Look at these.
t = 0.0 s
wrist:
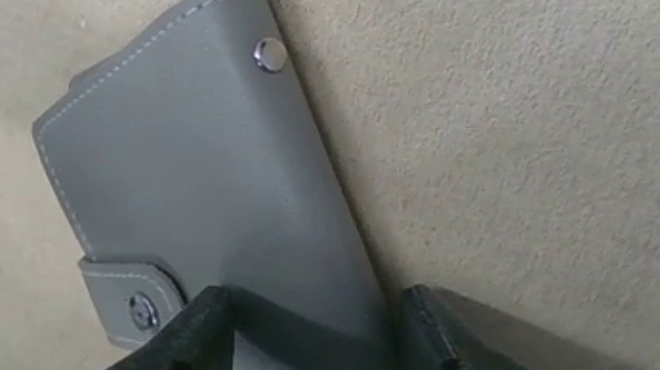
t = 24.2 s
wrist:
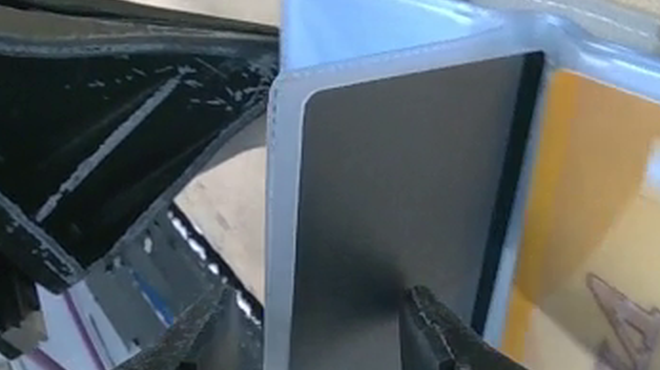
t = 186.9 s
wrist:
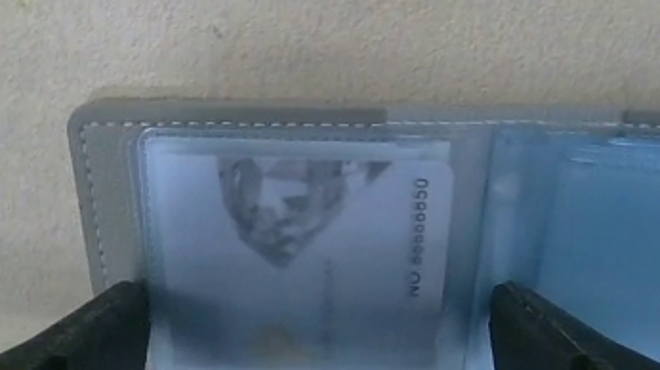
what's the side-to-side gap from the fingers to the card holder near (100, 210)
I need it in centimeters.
4.4 centimeters left
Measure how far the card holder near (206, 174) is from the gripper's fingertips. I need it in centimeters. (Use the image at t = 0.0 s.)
3.3 centimeters
